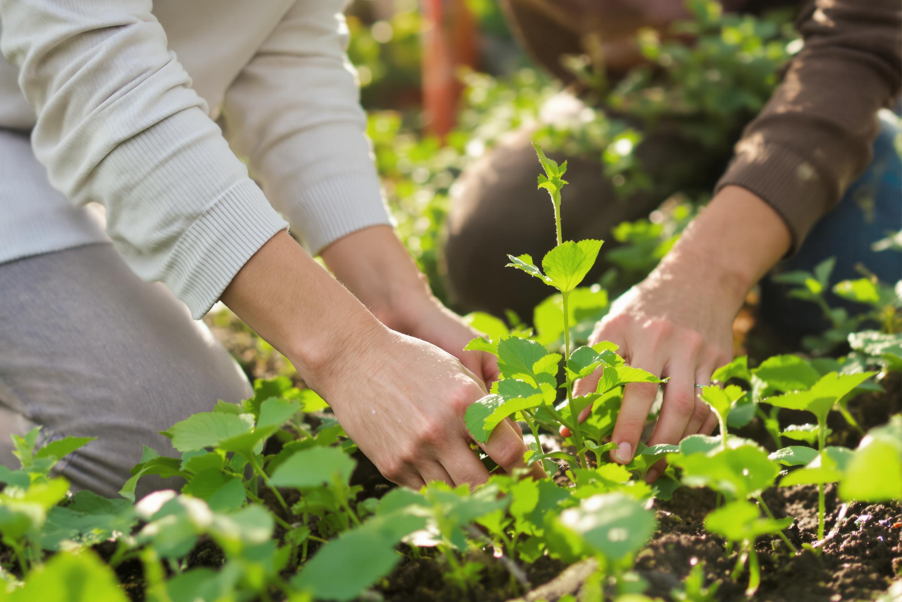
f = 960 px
Question: Before I do anything, I need to know how wide the green seedling near (x=536, y=360) is. Roughly is fine.
Answer: 11 cm

Question: For this photo, is the brown sweater cuff near (x=782, y=185) or the ribbed sweatshirt cuff near (x=220, y=245) closer to the camera?
Answer: The ribbed sweatshirt cuff

Question: dist the brown sweater cuff near (x=782, y=185) to the green seedling near (x=536, y=360)? Roughly is fine.
Answer: 37 cm

Question: how far away is the young plant stem near (x=569, y=382) from the camera in this shot
Roughly is fine.
Answer: 59 cm

